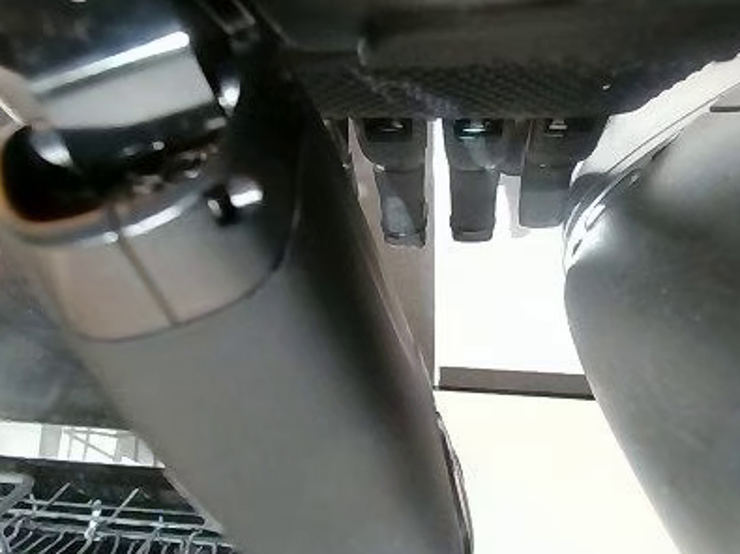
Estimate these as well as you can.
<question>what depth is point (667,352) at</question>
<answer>About 8.7cm</answer>
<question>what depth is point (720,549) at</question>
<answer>About 6.9cm</answer>
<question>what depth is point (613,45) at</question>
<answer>About 6.3cm</answer>
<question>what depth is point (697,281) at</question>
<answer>About 8.6cm</answer>
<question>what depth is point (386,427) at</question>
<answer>About 6.4cm</answer>
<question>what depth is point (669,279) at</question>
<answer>About 9.2cm</answer>
